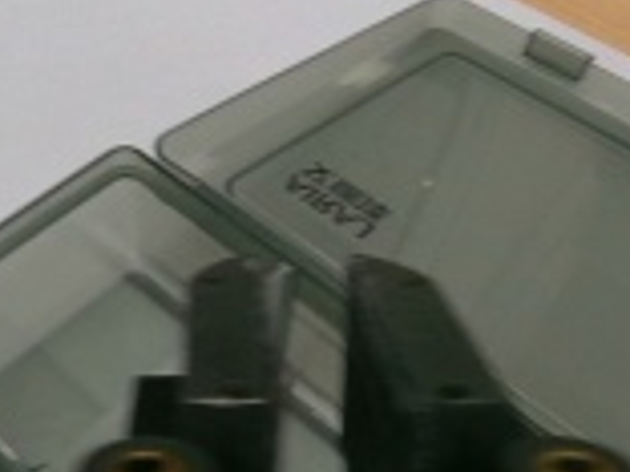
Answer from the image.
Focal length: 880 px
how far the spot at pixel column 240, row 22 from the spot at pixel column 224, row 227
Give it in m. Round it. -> ~0.12 m.
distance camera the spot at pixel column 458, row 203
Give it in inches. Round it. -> ~9 in.
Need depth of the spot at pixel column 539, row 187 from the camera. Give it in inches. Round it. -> ~10 in.
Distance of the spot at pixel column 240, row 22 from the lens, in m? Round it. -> ~0.29 m.
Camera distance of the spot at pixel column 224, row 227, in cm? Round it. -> ~19 cm.
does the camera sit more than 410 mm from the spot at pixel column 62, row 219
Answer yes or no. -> No.
